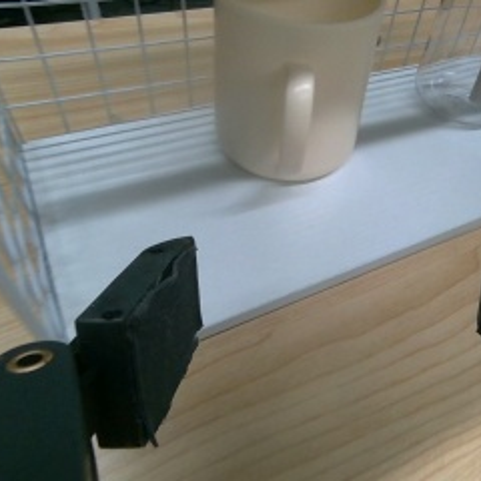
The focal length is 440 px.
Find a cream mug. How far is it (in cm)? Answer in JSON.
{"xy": [295, 45], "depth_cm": 18.6}
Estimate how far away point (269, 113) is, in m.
0.211
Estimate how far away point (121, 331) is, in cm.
6.6
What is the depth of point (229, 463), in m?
0.170
